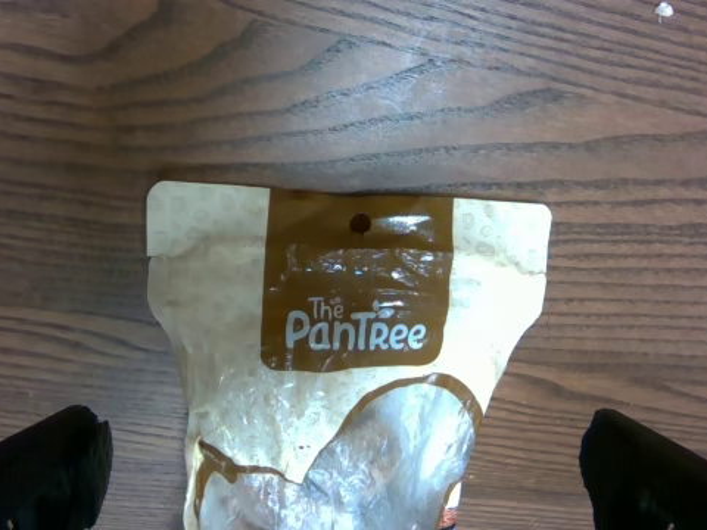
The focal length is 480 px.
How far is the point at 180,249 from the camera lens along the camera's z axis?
17.0 cm

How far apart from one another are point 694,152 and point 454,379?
138mm

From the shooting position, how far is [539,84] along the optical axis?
18.6cm

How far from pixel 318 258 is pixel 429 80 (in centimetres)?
7.8

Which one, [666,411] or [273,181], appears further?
[666,411]

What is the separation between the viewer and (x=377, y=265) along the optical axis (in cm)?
17.5

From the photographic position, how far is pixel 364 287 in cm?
17.4

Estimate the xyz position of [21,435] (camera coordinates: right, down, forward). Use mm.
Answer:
(-55, 28, 75)

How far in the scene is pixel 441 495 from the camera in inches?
8.91

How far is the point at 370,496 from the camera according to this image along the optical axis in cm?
20.2

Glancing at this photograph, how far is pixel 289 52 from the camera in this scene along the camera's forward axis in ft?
0.55

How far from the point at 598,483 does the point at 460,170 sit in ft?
0.42

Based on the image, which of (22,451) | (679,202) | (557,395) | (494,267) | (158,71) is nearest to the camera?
(22,451)

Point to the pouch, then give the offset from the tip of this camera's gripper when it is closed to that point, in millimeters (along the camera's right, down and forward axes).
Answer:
(355, 367), offset (6, 4, 84)

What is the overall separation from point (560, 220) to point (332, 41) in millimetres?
119

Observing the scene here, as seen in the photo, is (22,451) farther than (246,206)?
No

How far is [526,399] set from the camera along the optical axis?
237mm

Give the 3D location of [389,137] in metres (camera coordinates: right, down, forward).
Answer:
(0.014, -0.049, 0.184)
